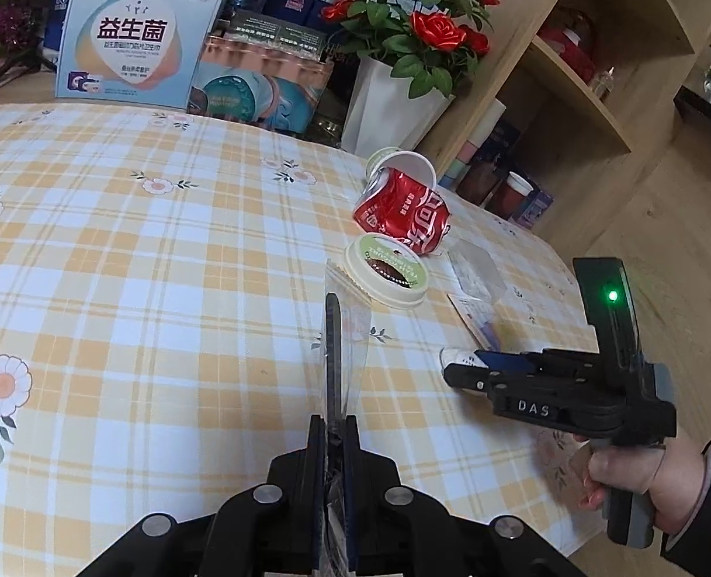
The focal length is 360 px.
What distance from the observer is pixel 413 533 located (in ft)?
0.191

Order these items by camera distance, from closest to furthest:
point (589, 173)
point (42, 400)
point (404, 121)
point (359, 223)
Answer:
point (42, 400) → point (359, 223) → point (404, 121) → point (589, 173)

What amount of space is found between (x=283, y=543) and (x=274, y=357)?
0.551 feet

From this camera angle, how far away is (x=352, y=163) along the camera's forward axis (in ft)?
1.724

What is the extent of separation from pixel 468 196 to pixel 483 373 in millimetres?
600

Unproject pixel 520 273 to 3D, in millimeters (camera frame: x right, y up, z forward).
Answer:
(269, 30, 543)

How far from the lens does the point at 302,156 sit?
0.469 meters

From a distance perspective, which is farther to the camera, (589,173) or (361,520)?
(589,173)

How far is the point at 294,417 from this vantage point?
0.199 metres

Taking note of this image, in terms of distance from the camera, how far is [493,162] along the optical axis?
3.058ft

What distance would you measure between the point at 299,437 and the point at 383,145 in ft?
1.741

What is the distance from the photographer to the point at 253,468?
0.540ft

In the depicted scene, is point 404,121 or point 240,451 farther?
point 404,121

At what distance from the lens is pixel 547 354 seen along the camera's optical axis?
271 mm

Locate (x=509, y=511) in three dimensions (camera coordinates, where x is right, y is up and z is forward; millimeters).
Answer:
(120, -162, 214)

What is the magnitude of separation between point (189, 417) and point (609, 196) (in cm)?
95.7

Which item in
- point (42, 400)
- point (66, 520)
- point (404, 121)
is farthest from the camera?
point (404, 121)

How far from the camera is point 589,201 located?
2.421 ft

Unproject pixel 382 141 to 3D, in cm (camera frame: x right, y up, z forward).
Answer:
(5.0, 25.8, 58.9)

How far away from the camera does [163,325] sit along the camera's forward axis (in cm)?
19.9

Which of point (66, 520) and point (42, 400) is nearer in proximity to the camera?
point (66, 520)

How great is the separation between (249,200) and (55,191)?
192 mm

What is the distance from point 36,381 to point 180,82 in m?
0.541
